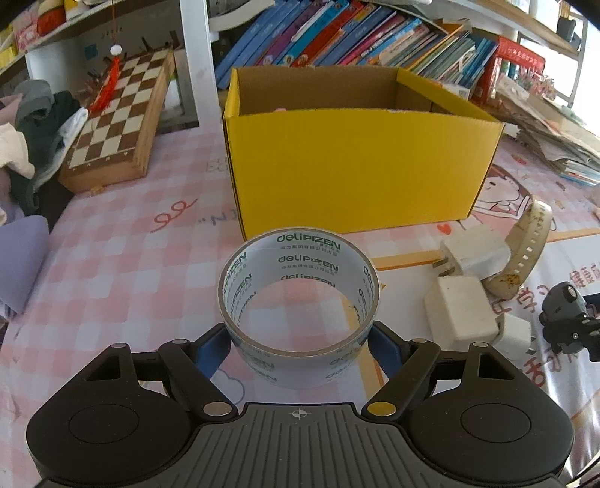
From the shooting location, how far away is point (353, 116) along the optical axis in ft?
0.54

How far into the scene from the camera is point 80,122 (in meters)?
0.30

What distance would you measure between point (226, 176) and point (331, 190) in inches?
6.39

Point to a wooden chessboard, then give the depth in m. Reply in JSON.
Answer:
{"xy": [116, 120], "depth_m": 0.306}

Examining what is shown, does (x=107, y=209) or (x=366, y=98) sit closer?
(x=107, y=209)

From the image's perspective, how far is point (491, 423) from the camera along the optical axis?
0.05 meters

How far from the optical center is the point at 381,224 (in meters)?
0.25

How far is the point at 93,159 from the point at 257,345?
0.36 metres

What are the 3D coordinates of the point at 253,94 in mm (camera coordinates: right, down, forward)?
(-62, -215, 317)

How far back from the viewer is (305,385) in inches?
5.09

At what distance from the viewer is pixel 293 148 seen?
0.578ft

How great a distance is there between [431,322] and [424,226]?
113mm

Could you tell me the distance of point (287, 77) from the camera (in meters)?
0.31

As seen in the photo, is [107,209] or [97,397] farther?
[107,209]

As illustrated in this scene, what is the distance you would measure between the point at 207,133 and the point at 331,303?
360mm

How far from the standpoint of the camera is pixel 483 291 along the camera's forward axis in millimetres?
174

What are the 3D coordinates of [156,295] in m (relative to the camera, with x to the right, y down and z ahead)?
(-0.119, 0.030, 0.207)

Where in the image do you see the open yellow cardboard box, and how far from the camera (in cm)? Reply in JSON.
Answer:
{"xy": [356, 169], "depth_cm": 19.8}

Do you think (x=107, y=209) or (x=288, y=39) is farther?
(x=288, y=39)
